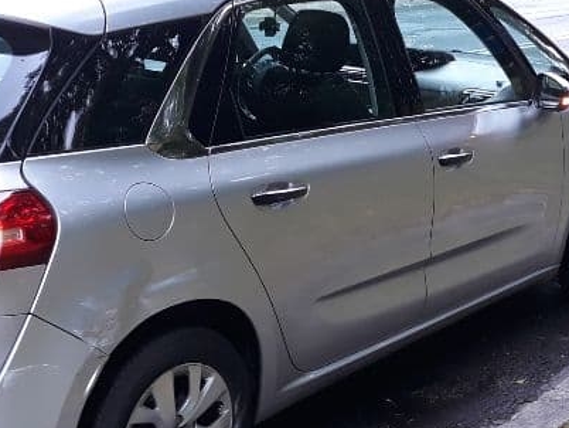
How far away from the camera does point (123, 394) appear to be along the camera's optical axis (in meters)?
3.08

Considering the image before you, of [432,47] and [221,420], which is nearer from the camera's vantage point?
[221,420]

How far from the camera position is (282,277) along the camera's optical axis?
11.5 feet

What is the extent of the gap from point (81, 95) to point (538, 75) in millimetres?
2350

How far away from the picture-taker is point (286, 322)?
3.57 m

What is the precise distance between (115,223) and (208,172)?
0.39 meters

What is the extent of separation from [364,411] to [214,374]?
3.98 feet

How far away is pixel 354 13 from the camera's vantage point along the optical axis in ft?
13.1

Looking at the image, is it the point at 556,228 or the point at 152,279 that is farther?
the point at 556,228

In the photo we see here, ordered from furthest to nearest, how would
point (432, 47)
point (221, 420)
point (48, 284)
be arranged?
point (432, 47) > point (221, 420) > point (48, 284)

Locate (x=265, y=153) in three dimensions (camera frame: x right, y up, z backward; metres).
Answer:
(-0.06, 0.19, -3.47)

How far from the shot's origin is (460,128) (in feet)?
14.0

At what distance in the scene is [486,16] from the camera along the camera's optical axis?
182 inches

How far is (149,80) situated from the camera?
128 inches

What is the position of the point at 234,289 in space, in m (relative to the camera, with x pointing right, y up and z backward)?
(-0.15, -0.23, -3.32)

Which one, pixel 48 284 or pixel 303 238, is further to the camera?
pixel 303 238

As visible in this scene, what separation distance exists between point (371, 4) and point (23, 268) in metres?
1.81

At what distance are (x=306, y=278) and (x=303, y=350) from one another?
10.5 inches

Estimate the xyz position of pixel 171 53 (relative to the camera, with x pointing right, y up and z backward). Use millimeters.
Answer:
(-331, 473, -3318)

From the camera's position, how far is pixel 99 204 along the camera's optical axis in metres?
2.98

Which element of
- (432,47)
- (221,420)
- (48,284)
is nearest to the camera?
(48,284)

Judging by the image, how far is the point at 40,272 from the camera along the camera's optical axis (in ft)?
9.38

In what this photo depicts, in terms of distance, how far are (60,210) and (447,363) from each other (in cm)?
244
